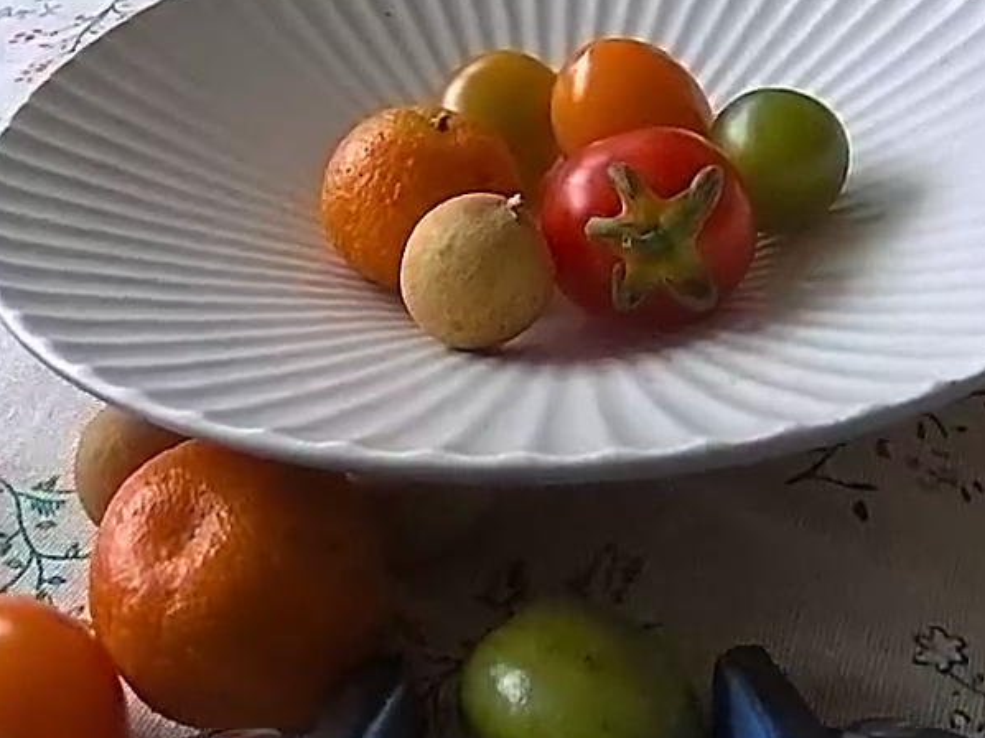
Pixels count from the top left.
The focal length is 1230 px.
Query: I'd like to know the width of the small tan fruit @ [476, 279]. (Unit: centimetres) Round it.
Result: 2 cm
Query: How wide do my fingers need to spread to hold the red tomato @ [651, 226]?
A. 5 cm
B. 3 cm
Result: B.
Query: Checking: how far is the white ribbed plate from my camera right now?
A. 20 cm
B. 40 cm
Result: A.
